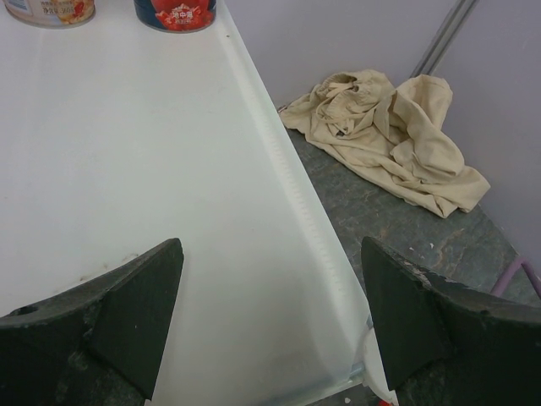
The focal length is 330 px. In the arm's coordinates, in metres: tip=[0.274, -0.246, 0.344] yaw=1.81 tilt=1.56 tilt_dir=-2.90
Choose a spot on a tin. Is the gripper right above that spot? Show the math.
Tin: at (72, 16)
Spot straight below the gripper: (259, 270)
Error right in the image ≈ -0.159 m
Error up in the image ≈ 0.198 m
Image right, in the arm's axes = (cos(yaw), sin(yaw)) = (cos(1.81), sin(1.81)) = (-0.237, 0.972)
Image up, in the arm's axes = (-sin(yaw), cos(yaw)) = (-0.972, -0.237)
Move = error right × image right + error up × image up = -0.159 × (-0.237, 0.972) + 0.198 × (-0.972, -0.237) = (-0.155, -0.201) m
New position = tip + move = (0.274, -0.246) + (-0.155, -0.201) = (0.119, -0.447) m
Distance to move = √((-0.155)² + (-0.201)²) = 0.254 m
Lined up (within 0.02 m)? 0.254 ≥ 0.02, so no
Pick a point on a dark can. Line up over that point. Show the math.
Dark can: at (172, 16)
Spot straight below the gripper: (259, 270)
Error right in the image ≈ -0.084 m
Error up in the image ≈ 0.215 m
Image right, in the arm's axes = (cos(yaw), sin(yaw)) = (cos(1.81), sin(1.81)) = (-0.237, 0.972)
Image up, in the arm's axes = (-sin(yaw), cos(yaw)) = (-0.972, -0.237)
Move = error right × image right + error up × image up = -0.084 × (-0.237, 0.972) + 0.215 × (-0.972, -0.237) = (-0.189, -0.133) m
New position = tip + move = (0.274, -0.246) + (-0.189, -0.133) = (0.085, -0.379) m
Distance to move = √((-0.189)² + (-0.133)²) = 0.231 m
Lined up before the move (within 0.02 m)? 0.231 ≥ 0.02, so no
